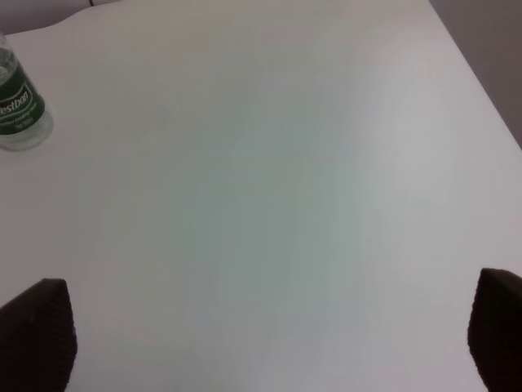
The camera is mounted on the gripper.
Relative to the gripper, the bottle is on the left.
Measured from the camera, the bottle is 39 centimetres away.
